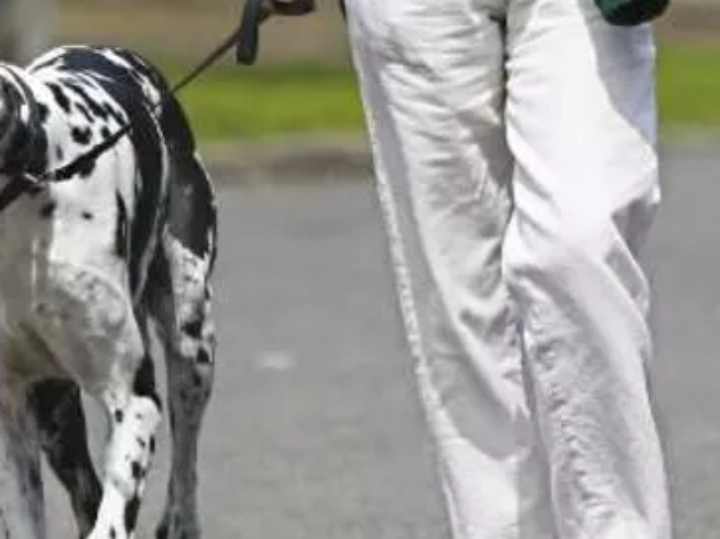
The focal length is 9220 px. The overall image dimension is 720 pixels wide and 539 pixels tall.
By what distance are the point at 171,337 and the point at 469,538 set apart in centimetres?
136

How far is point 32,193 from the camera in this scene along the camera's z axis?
44.6ft

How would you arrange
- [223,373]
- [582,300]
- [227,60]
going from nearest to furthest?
[582,300]
[223,373]
[227,60]

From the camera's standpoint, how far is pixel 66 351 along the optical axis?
1375 cm

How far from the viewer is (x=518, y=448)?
13460 millimetres

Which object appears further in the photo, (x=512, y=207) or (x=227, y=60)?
(x=227, y=60)

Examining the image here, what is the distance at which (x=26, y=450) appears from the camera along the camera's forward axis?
14160 millimetres

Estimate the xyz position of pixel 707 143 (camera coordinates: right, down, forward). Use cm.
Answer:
(197, -71, 5219)

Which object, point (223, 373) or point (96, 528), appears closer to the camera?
point (96, 528)

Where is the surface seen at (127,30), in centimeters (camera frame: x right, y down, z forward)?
(-184, -189, 7304)

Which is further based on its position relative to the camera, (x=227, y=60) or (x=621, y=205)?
(x=227, y=60)

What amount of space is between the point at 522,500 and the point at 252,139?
36.1 meters

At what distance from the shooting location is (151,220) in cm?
1423

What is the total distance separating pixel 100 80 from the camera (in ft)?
47.1

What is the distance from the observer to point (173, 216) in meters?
14.5

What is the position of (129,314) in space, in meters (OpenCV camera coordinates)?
(-0.34, 0.07, 13.80)

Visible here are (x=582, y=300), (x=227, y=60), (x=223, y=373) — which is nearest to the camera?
(x=582, y=300)

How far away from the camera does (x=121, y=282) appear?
13.8 m

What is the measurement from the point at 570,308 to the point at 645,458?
0.96 ft

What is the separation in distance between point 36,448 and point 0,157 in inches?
38.1

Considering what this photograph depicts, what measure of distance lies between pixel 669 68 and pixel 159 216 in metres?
56.2

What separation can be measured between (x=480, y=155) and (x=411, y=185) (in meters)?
0.11

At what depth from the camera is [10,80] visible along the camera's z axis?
13698 mm
